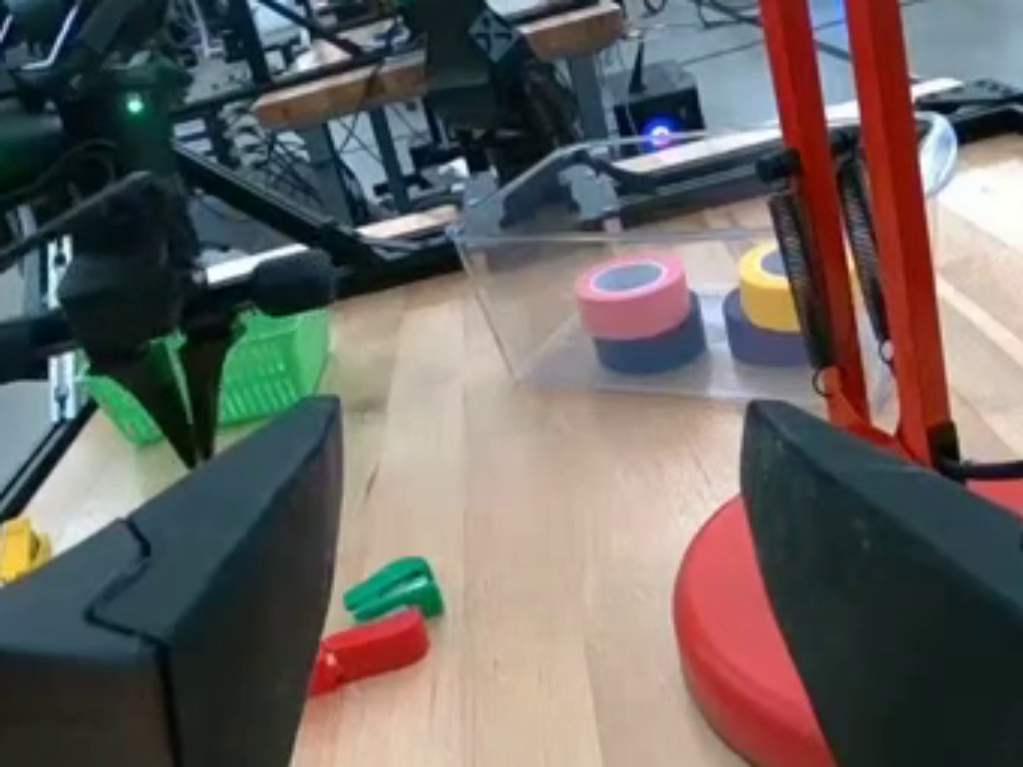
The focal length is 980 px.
**Question:** In terms of the image's left and right, which way does the pink tape roll located at (633, 293) go to reach the green basket located at (278, 353)?
**Answer:** Left.

**Question:** In relation to the green basket located at (278, 353), is the blue tape roll located at (660, 353) right or left in the image?
**Answer:** Right.

**Question:** Is the pink tape roll located at (633, 293) narrower than 100 mm or not? True or false?
**Answer:** True.

